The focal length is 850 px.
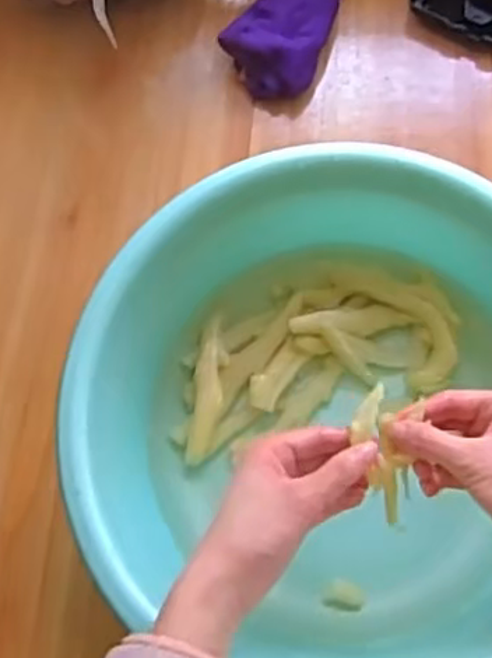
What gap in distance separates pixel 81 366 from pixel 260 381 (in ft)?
0.504

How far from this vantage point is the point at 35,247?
78.8 cm

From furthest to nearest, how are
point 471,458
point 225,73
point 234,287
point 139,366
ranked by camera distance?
point 225,73
point 234,287
point 139,366
point 471,458

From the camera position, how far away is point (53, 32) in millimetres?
854

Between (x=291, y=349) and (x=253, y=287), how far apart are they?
67 mm

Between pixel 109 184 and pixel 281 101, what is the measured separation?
0.183 meters

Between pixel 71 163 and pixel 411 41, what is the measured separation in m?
0.359

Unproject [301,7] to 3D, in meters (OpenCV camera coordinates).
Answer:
(0.053, -0.312, 0.793)

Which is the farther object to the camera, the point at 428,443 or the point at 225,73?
the point at 225,73

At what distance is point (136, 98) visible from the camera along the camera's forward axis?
82.8 cm

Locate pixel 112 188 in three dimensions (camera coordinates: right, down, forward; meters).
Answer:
(-0.125, -0.133, 0.798)

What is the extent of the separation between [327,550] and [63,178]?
0.407 metres

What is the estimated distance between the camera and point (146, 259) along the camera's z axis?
626 mm

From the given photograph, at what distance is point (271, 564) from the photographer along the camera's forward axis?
55.2cm

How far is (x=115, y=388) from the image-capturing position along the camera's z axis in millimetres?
641

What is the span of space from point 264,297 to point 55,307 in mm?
187

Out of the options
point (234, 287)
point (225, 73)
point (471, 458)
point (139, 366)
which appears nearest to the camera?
point (471, 458)

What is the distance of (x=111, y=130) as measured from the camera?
819 millimetres

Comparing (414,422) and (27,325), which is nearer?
(414,422)

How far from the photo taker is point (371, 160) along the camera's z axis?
0.646 m

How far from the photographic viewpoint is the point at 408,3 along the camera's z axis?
838mm

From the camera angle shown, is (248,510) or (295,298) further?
(295,298)

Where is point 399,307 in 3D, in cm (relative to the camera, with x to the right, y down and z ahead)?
(12.7, -1.9, 70.9)
